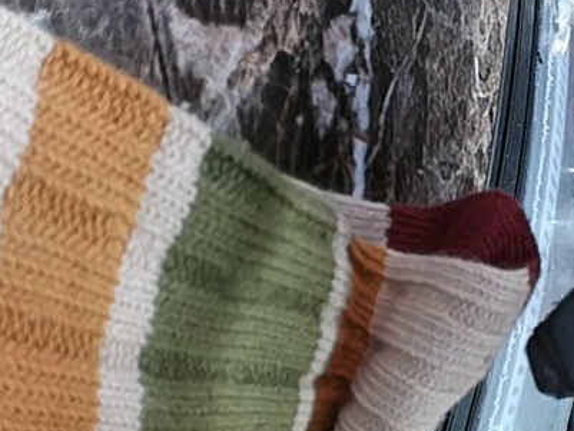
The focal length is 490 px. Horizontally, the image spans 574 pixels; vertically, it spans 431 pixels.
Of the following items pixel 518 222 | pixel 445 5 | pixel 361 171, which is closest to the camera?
pixel 518 222

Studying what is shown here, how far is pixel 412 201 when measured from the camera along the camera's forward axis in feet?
0.404

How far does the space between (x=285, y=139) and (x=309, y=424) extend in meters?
0.048

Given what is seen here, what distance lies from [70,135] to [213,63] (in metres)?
0.033

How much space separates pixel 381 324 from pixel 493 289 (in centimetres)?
1.9

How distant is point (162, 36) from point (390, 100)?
0.207 ft

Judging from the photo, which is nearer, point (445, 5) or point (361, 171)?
point (361, 171)

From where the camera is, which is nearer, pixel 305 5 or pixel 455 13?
pixel 305 5

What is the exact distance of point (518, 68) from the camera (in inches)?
7.79

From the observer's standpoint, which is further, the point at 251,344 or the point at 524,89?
the point at 524,89

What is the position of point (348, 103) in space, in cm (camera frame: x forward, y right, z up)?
(9.9, 1.2, 2.3)

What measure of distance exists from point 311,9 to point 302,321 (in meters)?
0.057

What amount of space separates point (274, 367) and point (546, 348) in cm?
4.9

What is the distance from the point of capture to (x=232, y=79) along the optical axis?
2.94 inches

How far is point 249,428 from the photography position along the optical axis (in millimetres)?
64

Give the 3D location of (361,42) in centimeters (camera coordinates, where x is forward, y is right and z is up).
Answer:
(10.1, 1.5, 3.7)

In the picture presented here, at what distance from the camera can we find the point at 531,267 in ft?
0.253

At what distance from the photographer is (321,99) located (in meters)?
0.092

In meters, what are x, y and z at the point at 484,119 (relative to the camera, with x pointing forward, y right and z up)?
(0.164, 0.070, 0.035)

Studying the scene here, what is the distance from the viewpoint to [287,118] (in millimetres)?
85

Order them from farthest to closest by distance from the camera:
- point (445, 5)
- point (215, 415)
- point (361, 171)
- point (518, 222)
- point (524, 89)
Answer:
1. point (524, 89)
2. point (445, 5)
3. point (361, 171)
4. point (518, 222)
5. point (215, 415)

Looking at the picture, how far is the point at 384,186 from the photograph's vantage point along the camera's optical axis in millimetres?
112

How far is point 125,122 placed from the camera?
0.156 ft
